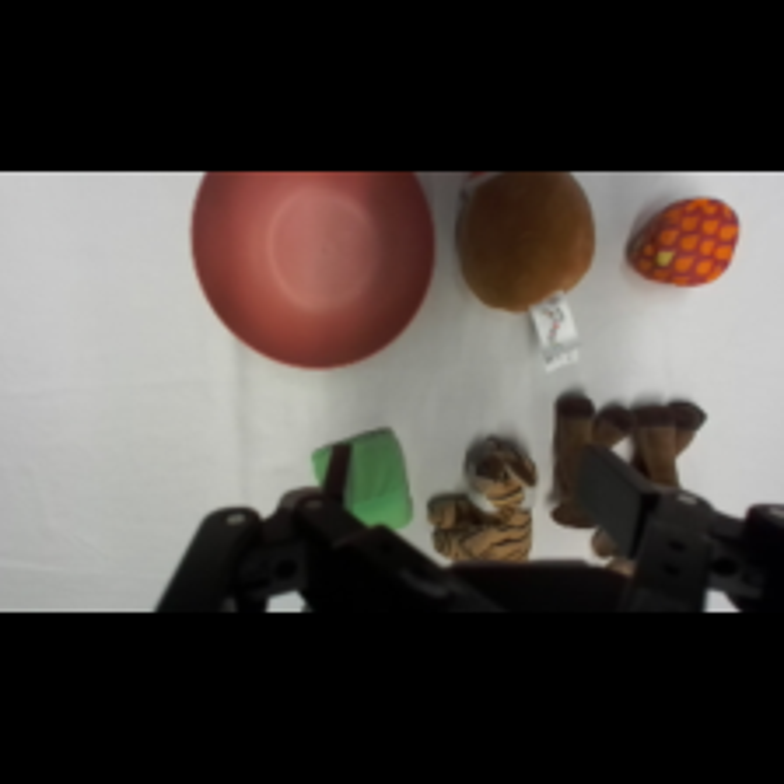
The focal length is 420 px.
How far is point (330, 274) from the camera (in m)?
0.364
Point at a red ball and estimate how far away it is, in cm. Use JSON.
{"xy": [684, 243], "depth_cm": 30.7}
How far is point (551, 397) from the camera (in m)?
0.394
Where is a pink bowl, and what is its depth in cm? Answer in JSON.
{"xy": [313, 264], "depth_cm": 36.1}
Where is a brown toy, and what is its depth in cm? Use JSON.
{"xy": [526, 239], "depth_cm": 28.3}
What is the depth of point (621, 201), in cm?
34.3
